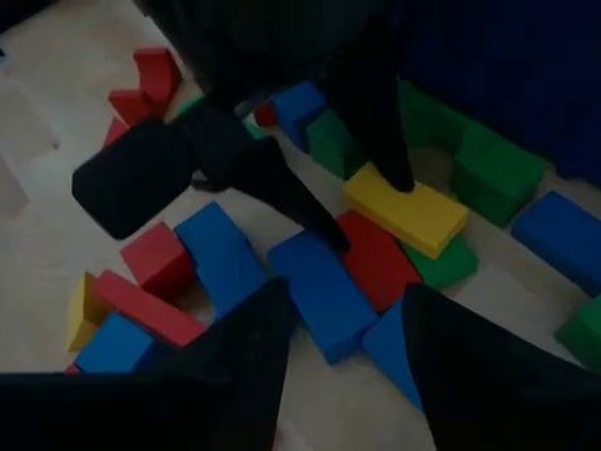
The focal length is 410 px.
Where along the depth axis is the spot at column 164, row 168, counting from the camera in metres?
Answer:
0.139 m.
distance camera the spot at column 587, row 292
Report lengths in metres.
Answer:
0.197 m.
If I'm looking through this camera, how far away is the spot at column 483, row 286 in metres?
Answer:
0.210 m.
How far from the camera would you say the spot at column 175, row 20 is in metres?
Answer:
0.149 m.
